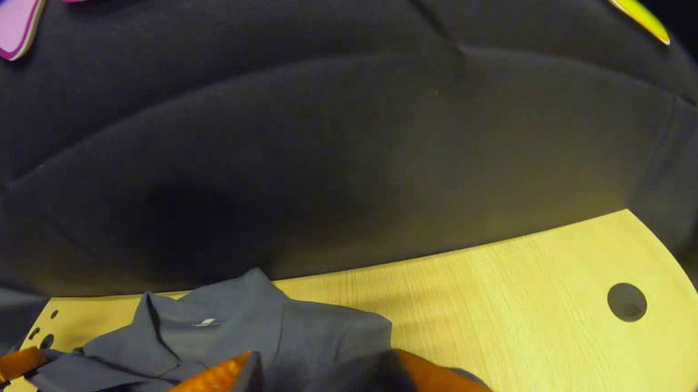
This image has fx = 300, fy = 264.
Which of the spot at pixel (x=493, y=318) and the spot at pixel (x=203, y=34) is the camera farther from? Reply in plain English.
In this photo, of the spot at pixel (x=493, y=318) and the spot at pixel (x=203, y=34), the more distant one is the spot at pixel (x=493, y=318).
How far is the tabletop at (x=530, y=325) from me, looking through this camera? Reply in plain English.
The tabletop at (x=530, y=325) appears at a camera distance of 18.7 centimetres.
what's the real distance the tabletop at (x=530, y=325) to the shirt at (x=240, y=330)
Reply in plain English.
In the real scene, the tabletop at (x=530, y=325) and the shirt at (x=240, y=330) are separated by 26.2 centimetres, point to point.
Tell me if the spot at pixel (x=183, y=174) is nearer to the camera than 10 centimetres. (yes/no)
no
From the camera, how far is the shirt at (x=240, y=330)? Reply in plain English.
The distance from the camera to the shirt at (x=240, y=330) is 23.0 centimetres.
